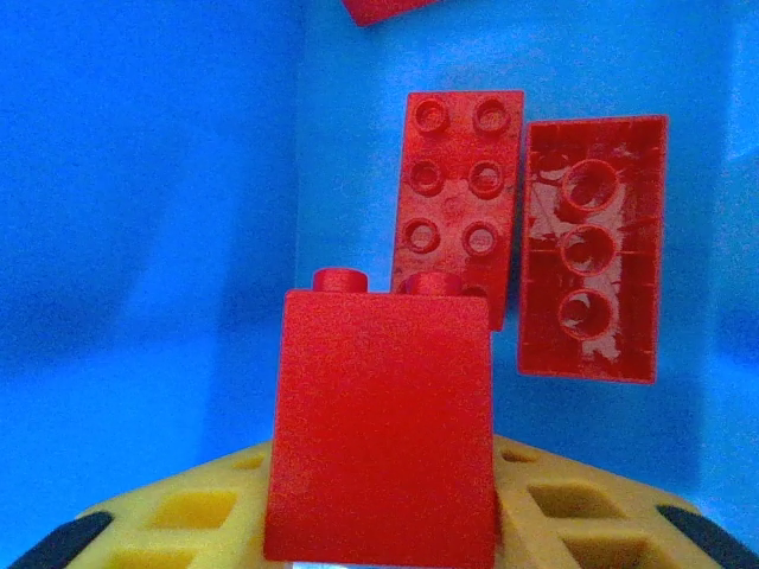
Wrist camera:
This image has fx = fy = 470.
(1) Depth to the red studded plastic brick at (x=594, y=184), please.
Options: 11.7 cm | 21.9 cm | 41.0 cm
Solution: 11.7 cm
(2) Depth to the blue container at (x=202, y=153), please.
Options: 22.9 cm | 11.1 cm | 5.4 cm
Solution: 11.1 cm
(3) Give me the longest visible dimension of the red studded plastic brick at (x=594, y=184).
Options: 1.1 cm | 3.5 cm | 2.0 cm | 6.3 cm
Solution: 6.3 cm
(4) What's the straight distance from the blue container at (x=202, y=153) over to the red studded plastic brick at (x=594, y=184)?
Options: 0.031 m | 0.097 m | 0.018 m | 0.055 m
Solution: 0.097 m
